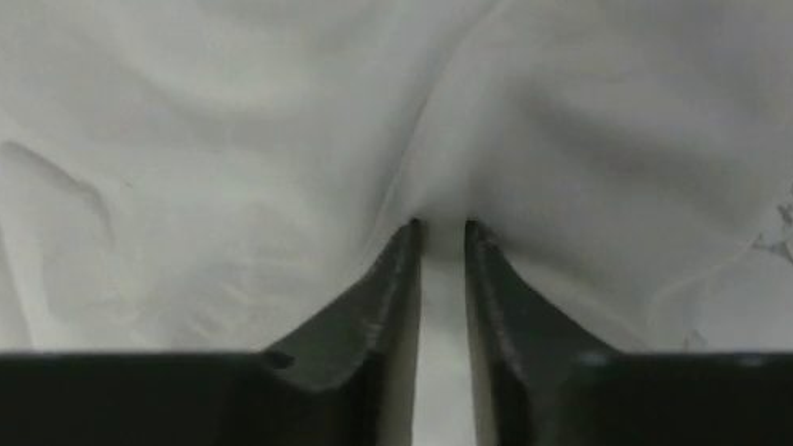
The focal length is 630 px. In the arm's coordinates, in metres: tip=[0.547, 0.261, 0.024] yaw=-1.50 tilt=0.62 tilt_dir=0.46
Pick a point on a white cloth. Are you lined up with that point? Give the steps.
White cloth: pixel (269, 15)
Spot straight below the gripper: (442, 236)
Offset right in the image ≈ -0.041 m
Offset up in the image ≈ 0.052 m
Image right, in the arm's axes = (cos(yaw), sin(yaw)) = (cos(-1.50), sin(-1.50)) = (0.071, -0.997)
Image up, in the arm's axes = (-sin(yaw), cos(yaw)) = (0.997, 0.071)
Move = offset right * image right + offset up * image up = -0.041 * (0.071, -0.997) + 0.052 * (0.997, 0.071) = (0.049, 0.045) m
New position = tip + move = (0.547, 0.261) + (0.049, 0.045) = (0.596, 0.306) m
Length of the move = sqrt(0.049^2 + 0.045^2) = 0.067 m
Lined up (within 0.02 m)? 0.067 >= 0.02, so no
